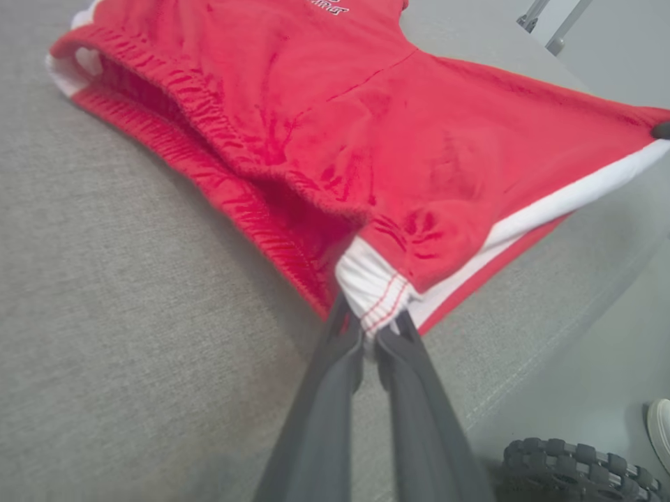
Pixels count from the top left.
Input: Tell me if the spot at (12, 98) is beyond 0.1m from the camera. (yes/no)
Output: yes
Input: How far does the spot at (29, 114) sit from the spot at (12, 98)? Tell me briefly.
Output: Around 0.011m.
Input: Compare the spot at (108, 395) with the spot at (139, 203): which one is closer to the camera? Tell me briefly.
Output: Looks like the spot at (108, 395).
